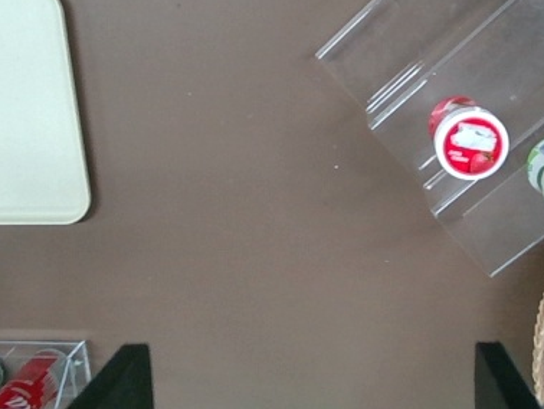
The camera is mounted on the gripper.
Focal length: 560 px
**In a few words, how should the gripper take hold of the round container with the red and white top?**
Gently, by its sides

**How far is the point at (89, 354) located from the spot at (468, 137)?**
Around 54.9 cm.

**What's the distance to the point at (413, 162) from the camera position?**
57.3 cm, roughly.

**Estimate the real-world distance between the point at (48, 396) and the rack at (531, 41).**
Estimated: 63.5 cm.

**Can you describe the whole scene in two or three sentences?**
A brownish-grey surface is seen from above, with a pale flat tray at the upper left and a clear stepped holder at the upper right. The holder carries a round red and white container and part of another with green on it. A clear box with a red can-like item sits at the lower left, and two dark gripper fingers show at the bottom edge.

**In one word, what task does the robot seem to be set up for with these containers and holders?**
Sorting

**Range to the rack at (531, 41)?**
I'd say 44.5 cm.

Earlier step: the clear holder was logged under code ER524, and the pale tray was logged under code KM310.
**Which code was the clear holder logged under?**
The clear holder was logged under code ER524.

